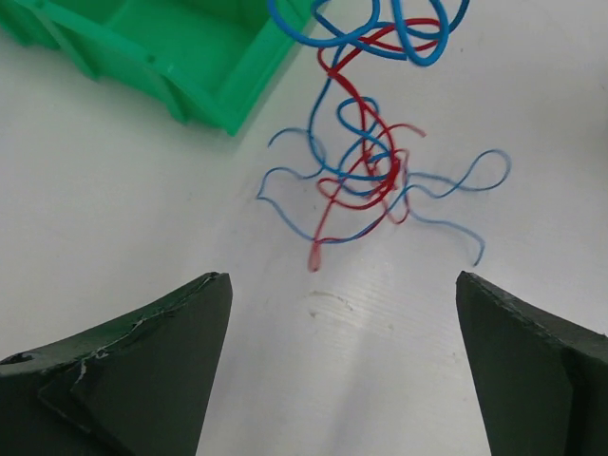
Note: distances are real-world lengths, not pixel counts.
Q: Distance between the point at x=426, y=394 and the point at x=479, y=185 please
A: 17.8 centimetres.
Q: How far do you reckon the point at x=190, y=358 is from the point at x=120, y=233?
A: 25.1 centimetres.
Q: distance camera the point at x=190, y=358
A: 11.6 centimetres.
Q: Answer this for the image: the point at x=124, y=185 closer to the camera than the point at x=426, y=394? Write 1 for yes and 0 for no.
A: 0
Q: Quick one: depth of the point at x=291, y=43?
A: 35.1 centimetres.
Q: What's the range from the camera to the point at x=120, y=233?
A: 33.9 centimetres.
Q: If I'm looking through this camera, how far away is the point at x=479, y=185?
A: 34.2 centimetres.
